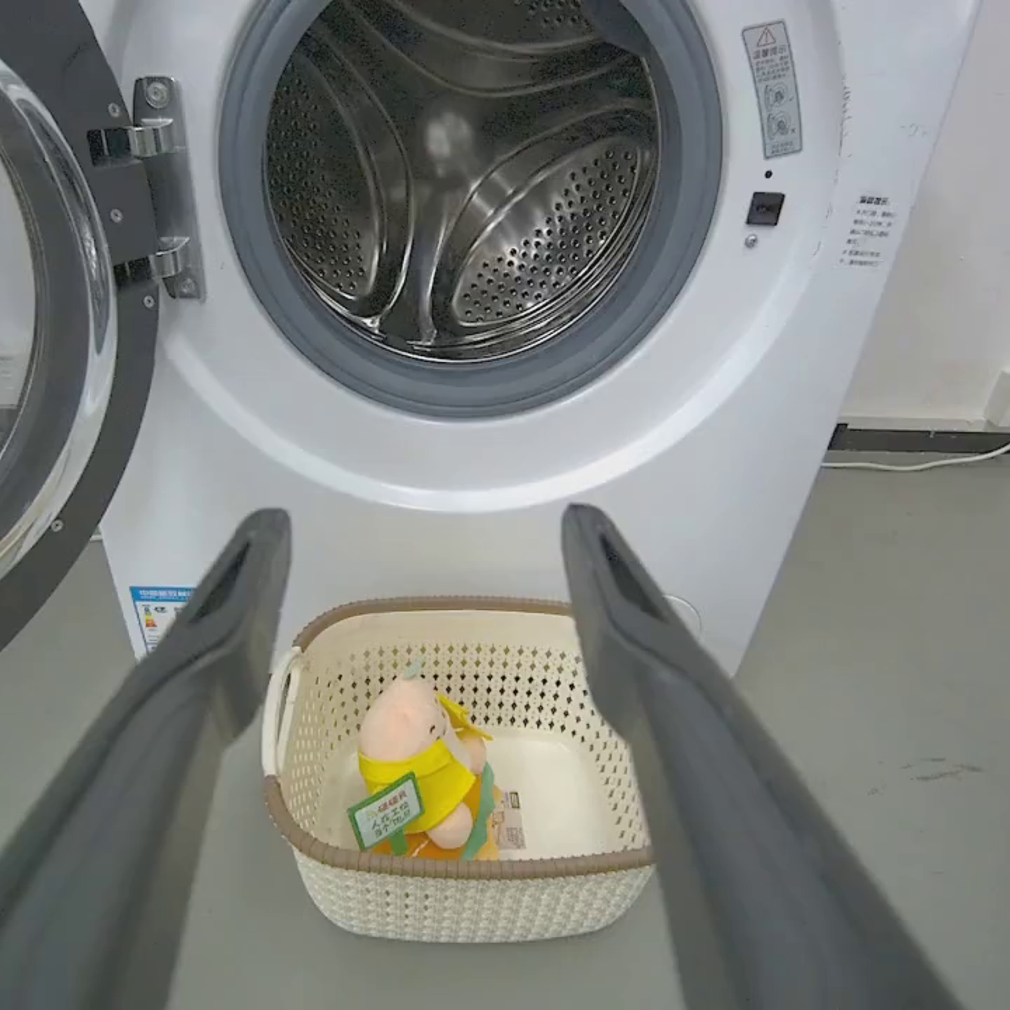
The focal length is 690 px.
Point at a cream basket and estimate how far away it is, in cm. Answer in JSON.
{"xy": [495, 647], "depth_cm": 61.7}
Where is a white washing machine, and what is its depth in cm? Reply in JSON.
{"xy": [408, 268], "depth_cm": 83.4}
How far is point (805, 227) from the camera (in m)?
0.48
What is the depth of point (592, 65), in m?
0.74
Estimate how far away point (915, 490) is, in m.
1.08
